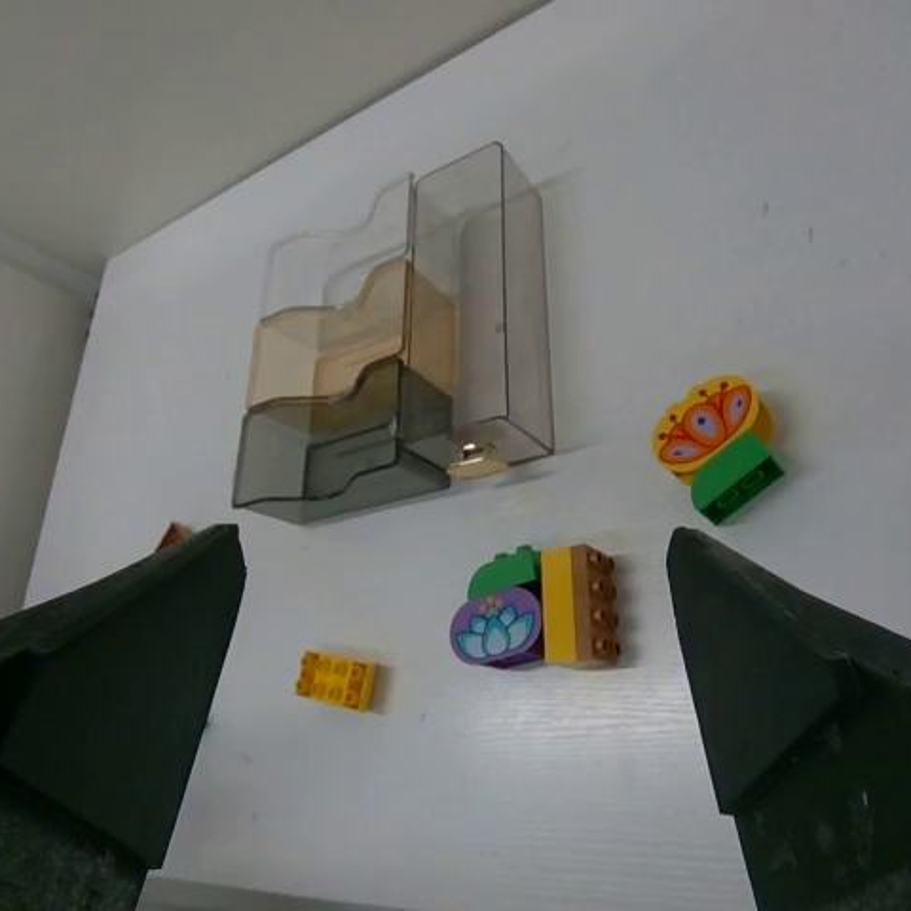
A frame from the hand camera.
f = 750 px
If the photo were rotated 180 degrees, which side of the yellow brick located at [336, 678] would the yellow-brown brick located at [579, 604] be on, left or right? Left
Taking error as where the robot ended minus where it should be, in image x increasing rightward: if it should be at the yellow brick located at [336, 678] but ended at the yellow-brown brick located at [579, 604], is the error negative or positive? Positive
